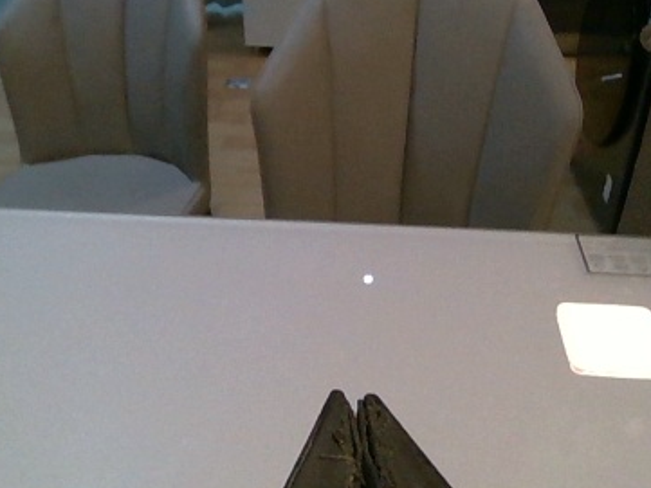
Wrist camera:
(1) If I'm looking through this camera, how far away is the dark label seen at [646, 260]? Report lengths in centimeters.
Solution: about 77.7 cm
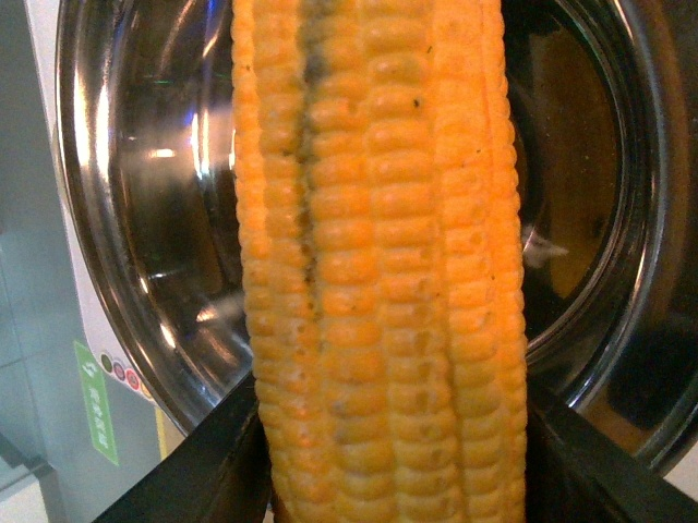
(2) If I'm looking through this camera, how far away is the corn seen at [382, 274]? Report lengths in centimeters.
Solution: about 6.2 cm
